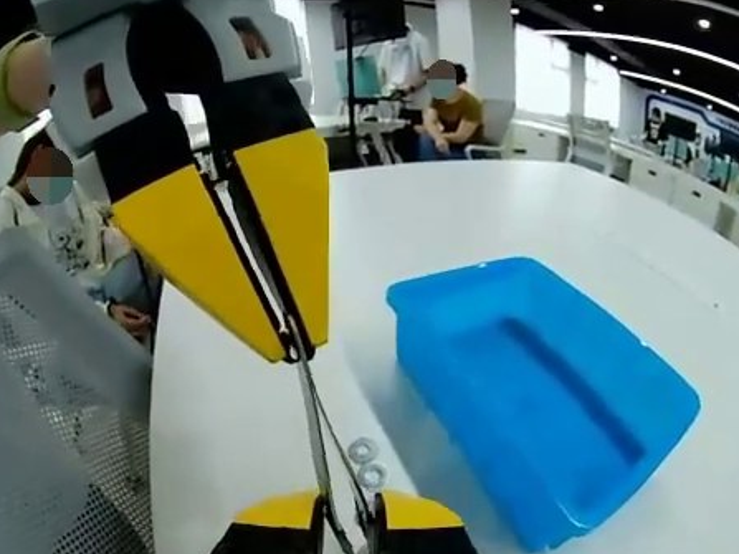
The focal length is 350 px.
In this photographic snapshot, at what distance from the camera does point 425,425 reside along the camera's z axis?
180 millimetres

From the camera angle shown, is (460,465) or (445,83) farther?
(445,83)

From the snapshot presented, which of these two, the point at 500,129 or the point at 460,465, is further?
the point at 500,129

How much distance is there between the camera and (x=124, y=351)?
0.700 feet

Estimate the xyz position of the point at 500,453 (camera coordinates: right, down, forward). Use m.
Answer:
(0.057, 0.073, 0.127)

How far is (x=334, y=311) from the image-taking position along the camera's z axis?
276 mm

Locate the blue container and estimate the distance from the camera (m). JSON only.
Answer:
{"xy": [543, 387], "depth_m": 0.195}

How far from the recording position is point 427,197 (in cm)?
54.3

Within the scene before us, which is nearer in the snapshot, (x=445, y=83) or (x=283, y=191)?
(x=283, y=191)

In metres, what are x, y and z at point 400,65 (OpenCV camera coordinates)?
(0.240, -1.504, 2.134)

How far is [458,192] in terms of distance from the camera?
575mm

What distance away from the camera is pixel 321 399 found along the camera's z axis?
0.198 meters

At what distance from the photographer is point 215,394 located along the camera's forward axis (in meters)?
0.200

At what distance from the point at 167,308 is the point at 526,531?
0.328m

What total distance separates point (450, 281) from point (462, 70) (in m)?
2.070

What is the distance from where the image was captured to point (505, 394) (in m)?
0.192

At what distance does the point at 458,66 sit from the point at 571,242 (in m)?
1.851

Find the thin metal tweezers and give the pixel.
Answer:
(314,424)

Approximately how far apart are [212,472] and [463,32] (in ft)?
13.674
